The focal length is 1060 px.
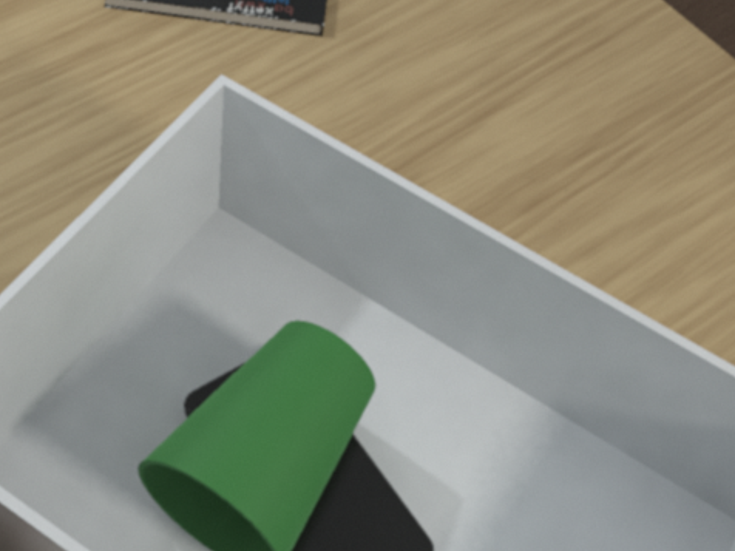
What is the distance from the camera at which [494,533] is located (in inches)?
23.57

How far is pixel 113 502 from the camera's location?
1.887ft

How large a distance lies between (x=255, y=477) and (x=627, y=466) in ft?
0.79

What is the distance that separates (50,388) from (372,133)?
288mm

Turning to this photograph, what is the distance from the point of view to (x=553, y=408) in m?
0.65

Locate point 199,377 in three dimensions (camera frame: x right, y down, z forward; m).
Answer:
(-0.099, 0.060, 0.623)

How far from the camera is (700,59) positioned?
833 millimetres

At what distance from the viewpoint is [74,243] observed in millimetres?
532

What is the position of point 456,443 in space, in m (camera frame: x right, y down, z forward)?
(0.052, 0.098, 0.625)

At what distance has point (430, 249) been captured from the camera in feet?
1.97

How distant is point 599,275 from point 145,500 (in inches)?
12.90

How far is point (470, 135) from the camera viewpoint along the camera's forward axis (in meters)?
0.76

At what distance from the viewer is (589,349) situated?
586 mm

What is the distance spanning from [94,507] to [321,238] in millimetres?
207
